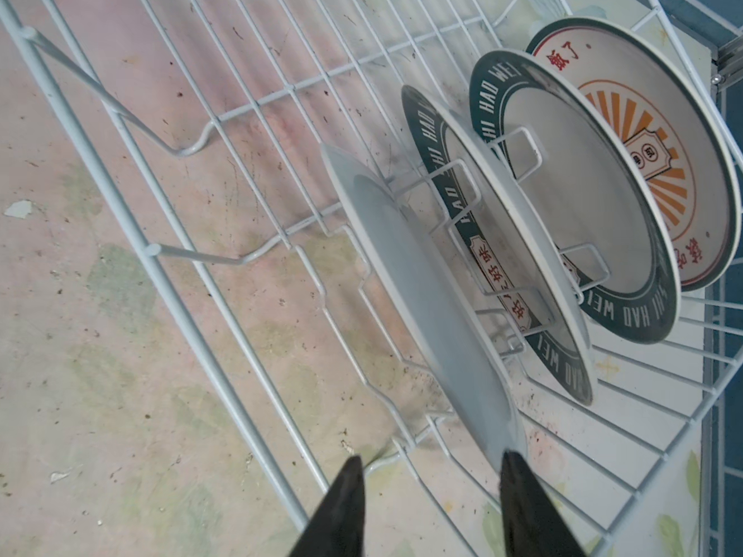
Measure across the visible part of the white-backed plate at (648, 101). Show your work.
Real size ≈ 13.6 cm
Edges: (577, 17), (732, 255)
Size in pixels = √((732 − 577)² + (255 − 17)²) = 284 px
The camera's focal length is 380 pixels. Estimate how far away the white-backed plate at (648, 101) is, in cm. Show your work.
Depth = focal length × real size / size in pixels = 380 × 13.6 / 284 = 18.2 cm
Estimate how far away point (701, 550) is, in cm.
33.8
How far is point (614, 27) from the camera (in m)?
0.180
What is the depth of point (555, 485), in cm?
29.7
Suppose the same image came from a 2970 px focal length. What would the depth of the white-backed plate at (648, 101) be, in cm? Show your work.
Depth = focal length × real size / size in pixels = 2970 × 13.6 / 284 = 142.2 cm
